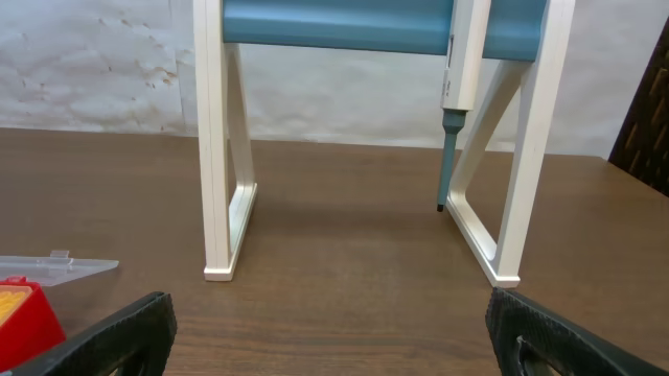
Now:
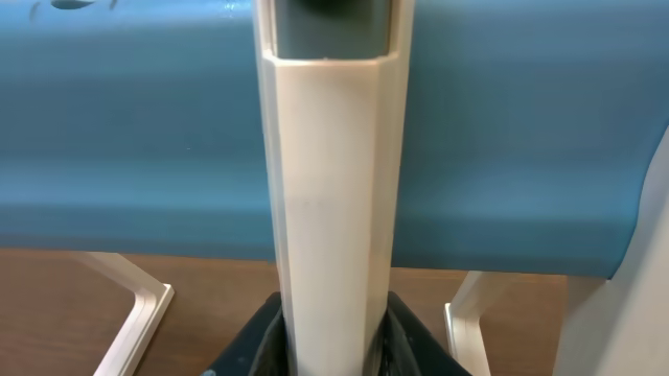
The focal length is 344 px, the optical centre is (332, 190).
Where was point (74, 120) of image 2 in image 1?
out of view
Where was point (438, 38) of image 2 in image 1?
out of view
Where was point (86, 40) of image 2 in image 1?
out of view
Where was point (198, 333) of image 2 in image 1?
[283, 207]
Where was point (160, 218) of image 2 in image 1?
[394, 31]
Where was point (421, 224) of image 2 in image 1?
[490, 36]
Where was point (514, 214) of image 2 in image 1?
[519, 32]
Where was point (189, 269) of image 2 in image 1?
[260, 179]
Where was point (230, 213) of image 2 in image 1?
[423, 30]
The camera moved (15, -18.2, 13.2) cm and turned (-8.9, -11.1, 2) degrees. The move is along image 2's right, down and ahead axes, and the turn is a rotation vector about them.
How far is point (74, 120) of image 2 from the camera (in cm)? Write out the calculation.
Match in image 1: out of view, so can't triangulate
Estimated depth ≈ 9.9 cm
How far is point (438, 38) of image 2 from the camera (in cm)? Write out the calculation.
Match in image 1: out of view, so can't triangulate
Estimated depth ≈ 7.7 cm
